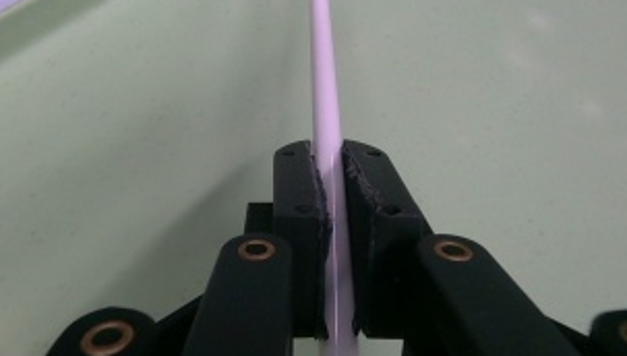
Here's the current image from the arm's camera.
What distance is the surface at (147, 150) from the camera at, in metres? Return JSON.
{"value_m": 0.130}

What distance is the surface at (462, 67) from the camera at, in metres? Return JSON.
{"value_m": 0.168}

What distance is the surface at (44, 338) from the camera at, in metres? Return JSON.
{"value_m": 0.107}

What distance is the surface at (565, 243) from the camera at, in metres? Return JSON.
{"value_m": 0.146}

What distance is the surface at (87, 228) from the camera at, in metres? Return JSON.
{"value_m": 0.118}

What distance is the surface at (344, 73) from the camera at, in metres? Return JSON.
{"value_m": 0.156}

